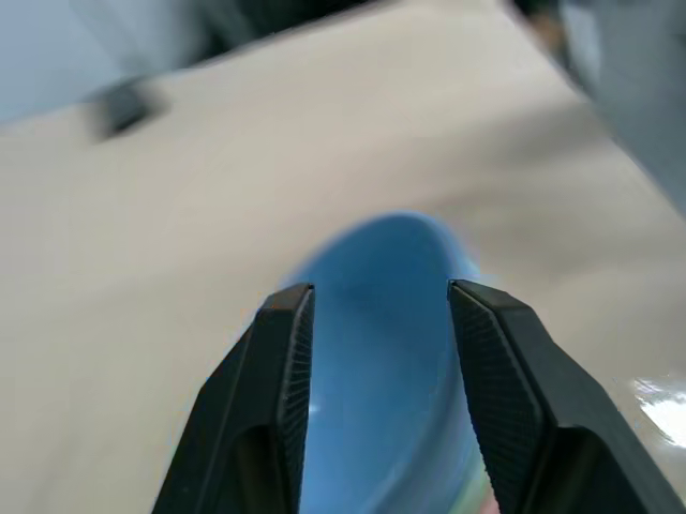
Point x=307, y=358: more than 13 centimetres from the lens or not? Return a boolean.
False
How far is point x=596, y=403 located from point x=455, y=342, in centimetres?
4.4 centimetres
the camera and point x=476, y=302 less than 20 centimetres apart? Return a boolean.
True
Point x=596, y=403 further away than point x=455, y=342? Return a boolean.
False
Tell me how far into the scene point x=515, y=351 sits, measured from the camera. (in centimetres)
6.7 centimetres
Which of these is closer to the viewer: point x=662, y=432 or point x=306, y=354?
Point x=306, y=354
